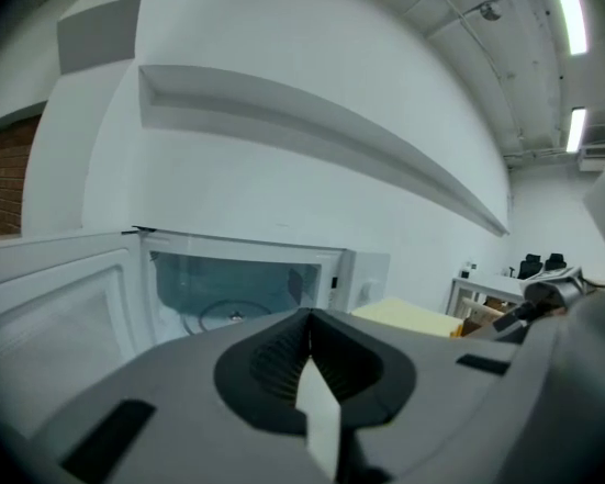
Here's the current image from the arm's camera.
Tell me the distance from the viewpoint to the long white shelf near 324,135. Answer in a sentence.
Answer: The long white shelf near 324,135 appears at a camera distance of 24.4 inches.
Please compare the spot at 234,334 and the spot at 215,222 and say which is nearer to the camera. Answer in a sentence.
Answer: Looking at the spot at 234,334 and the spot at 215,222, what sits nearer the lens is the spot at 234,334.
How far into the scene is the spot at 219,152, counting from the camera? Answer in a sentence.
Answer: From the viewpoint of this photo, the spot at 219,152 is 19.8 inches away.
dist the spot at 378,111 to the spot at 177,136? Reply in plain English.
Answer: Straight-line distance, the spot at 378,111 to the spot at 177,136: 30.4 inches.
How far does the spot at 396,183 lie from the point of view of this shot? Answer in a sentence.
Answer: The image puts the spot at 396,183 at a depth of 30.9 inches.
